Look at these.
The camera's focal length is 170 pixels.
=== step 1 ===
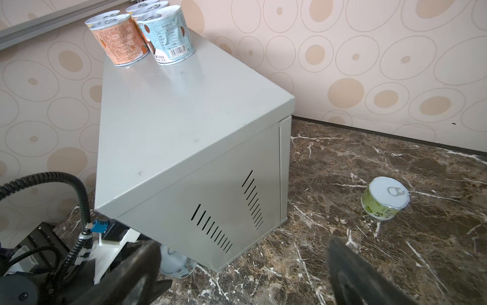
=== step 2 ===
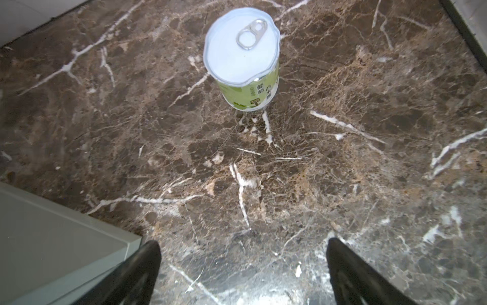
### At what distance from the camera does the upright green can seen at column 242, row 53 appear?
About 16.1 centimetres.

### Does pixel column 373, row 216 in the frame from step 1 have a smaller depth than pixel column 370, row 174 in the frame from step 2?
No.

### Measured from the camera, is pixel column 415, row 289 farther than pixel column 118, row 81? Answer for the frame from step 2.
No.

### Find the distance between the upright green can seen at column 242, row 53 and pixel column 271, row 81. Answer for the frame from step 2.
About 3.9 centimetres.

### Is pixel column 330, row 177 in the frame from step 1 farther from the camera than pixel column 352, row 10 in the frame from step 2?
Yes.

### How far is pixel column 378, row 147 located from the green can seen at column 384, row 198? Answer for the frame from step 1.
About 21.3 centimetres.

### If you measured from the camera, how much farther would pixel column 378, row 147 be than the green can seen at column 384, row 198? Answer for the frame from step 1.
About 15.0 centimetres.

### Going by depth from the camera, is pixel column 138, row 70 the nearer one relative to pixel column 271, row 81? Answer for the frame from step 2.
No.

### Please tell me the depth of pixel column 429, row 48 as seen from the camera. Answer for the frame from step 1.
About 40.4 centimetres.

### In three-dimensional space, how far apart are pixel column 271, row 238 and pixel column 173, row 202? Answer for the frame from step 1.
About 32.1 centimetres.

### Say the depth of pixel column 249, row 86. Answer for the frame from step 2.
About 16.0 centimetres.

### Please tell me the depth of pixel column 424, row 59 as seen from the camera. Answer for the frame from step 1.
About 41.9 centimetres.

